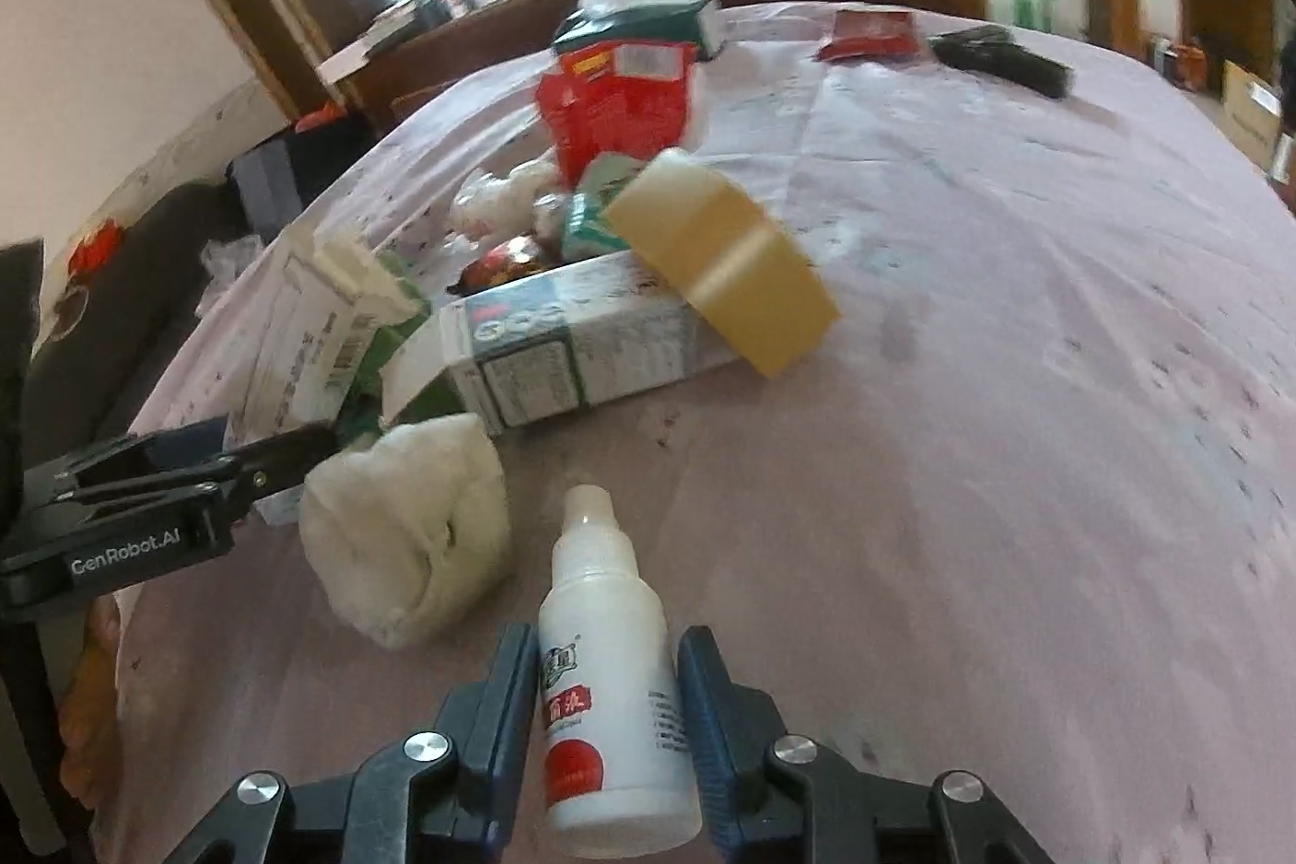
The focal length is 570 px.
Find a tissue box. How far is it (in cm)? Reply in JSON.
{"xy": [590, 332], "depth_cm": 16.3}
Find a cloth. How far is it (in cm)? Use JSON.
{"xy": [1035, 536], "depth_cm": 11.7}
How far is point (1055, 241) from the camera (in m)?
0.16
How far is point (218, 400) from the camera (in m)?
0.32
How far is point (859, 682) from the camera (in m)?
0.12
